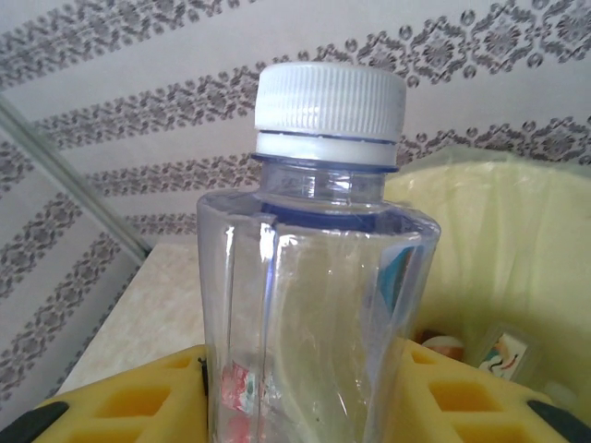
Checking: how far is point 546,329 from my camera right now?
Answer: approx. 377 mm
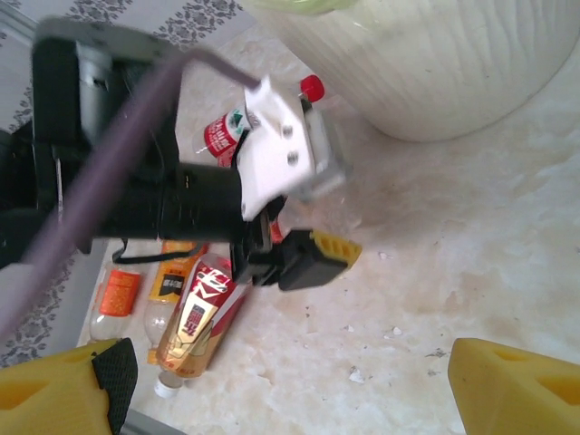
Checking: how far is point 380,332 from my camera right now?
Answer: approx. 326 mm
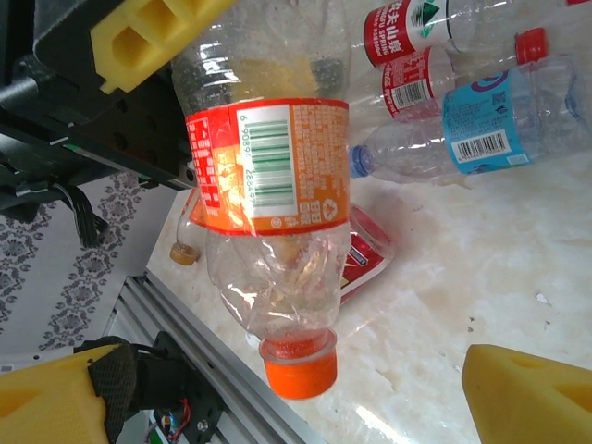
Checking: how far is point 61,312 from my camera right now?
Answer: approx. 678 mm
